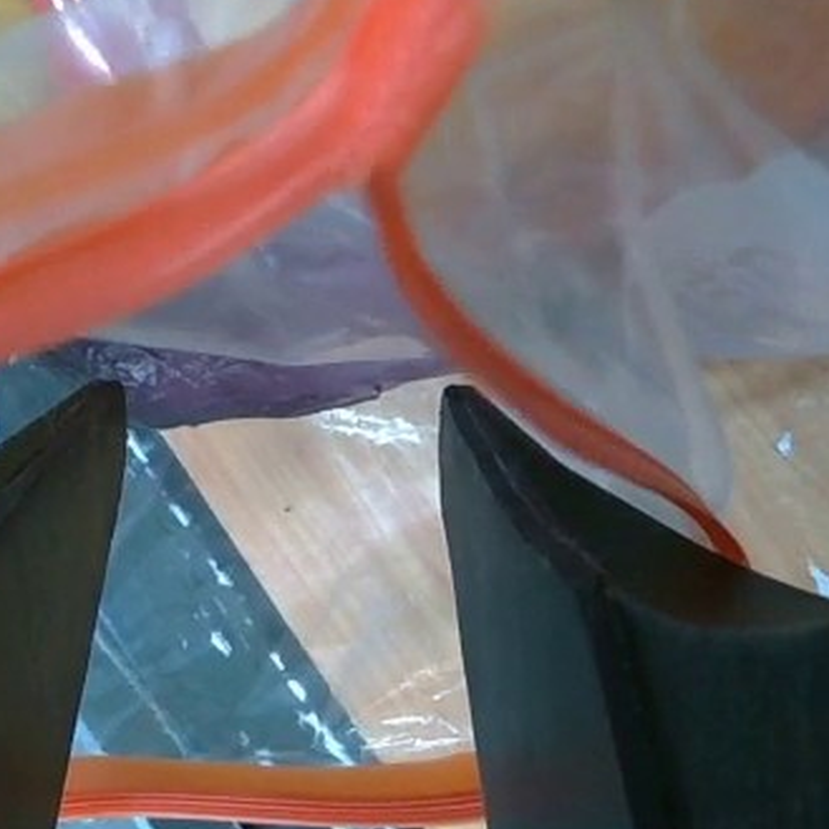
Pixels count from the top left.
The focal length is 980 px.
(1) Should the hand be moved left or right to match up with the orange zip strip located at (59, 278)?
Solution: Left.
